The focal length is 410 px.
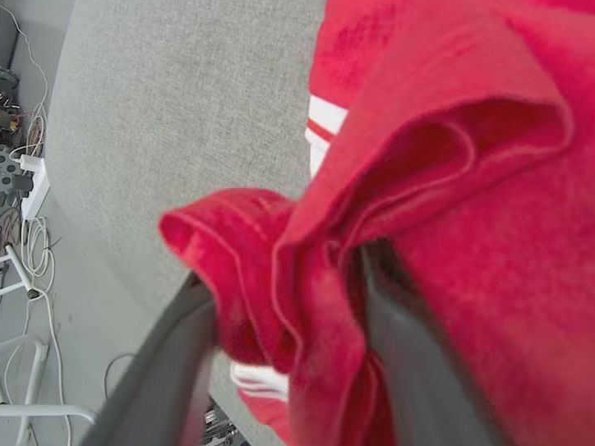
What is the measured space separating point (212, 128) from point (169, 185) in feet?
0.153

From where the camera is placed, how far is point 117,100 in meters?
0.266

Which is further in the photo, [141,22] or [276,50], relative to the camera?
[141,22]

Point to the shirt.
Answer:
(581,227)

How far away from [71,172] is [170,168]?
0.153 m

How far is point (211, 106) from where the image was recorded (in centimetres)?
19.6

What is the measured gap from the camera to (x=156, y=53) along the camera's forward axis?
0.233m

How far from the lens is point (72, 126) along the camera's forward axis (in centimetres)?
32.0

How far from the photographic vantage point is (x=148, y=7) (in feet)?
0.800

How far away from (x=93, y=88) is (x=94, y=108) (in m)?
0.020

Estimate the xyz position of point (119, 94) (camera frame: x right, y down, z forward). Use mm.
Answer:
(-122, -88, 264)

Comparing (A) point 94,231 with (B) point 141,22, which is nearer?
(B) point 141,22

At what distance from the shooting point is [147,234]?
0.239m

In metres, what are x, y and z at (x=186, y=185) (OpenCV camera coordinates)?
(-0.058, -0.020, 0.210)

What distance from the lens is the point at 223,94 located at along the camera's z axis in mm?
190

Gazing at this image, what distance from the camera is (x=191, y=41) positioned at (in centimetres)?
21.0

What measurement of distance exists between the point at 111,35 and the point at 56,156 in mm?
127
